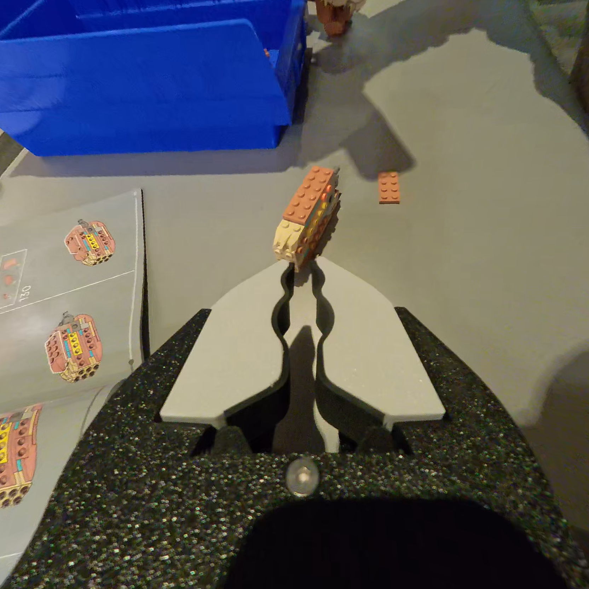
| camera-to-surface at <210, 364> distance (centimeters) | 7.8 |
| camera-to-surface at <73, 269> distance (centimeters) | 23.4 |
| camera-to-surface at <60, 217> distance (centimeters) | 26.4 |
